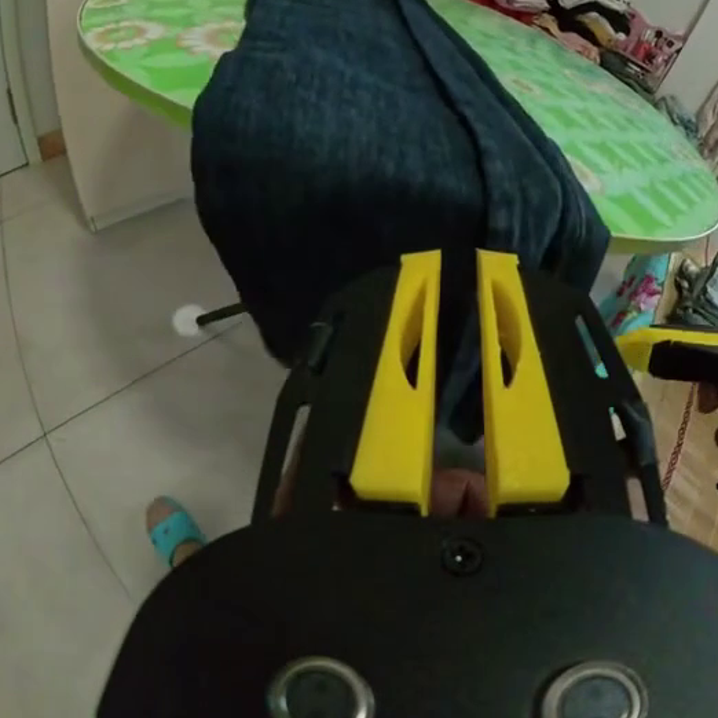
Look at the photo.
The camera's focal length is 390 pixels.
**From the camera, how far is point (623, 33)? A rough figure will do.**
116 centimeters.

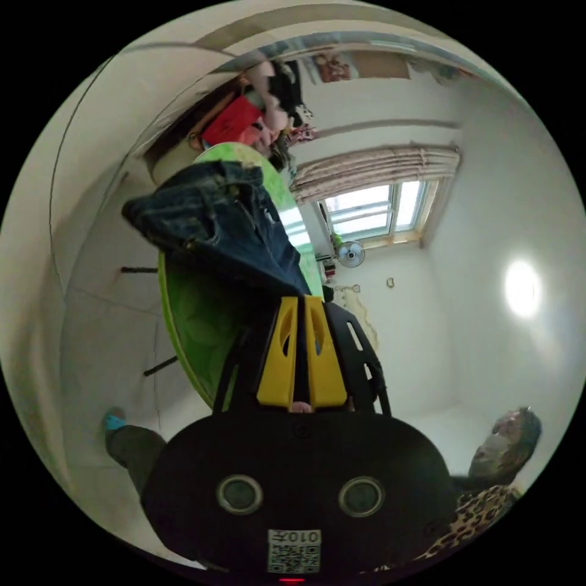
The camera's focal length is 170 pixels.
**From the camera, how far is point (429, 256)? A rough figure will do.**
317 centimeters.

